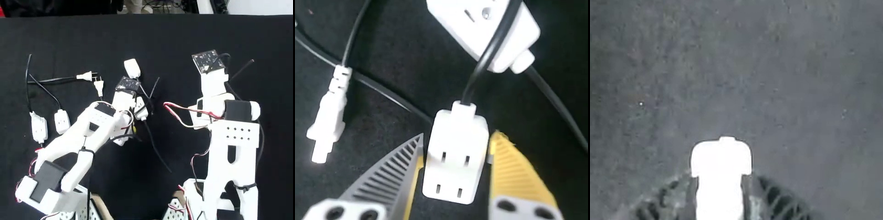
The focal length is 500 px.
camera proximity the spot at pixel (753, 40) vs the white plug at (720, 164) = white plug at (720, 164)
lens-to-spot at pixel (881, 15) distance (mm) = 233
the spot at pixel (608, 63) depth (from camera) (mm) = 227
